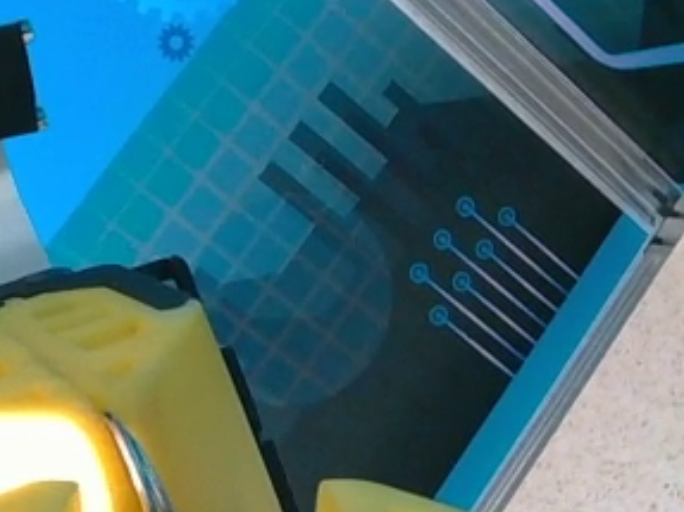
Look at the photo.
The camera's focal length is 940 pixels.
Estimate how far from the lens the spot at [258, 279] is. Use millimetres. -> Looks like 794 mm.
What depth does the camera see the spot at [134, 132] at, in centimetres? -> I'd estimate 74 cm.
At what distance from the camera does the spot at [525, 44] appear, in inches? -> About 33 in from the camera.
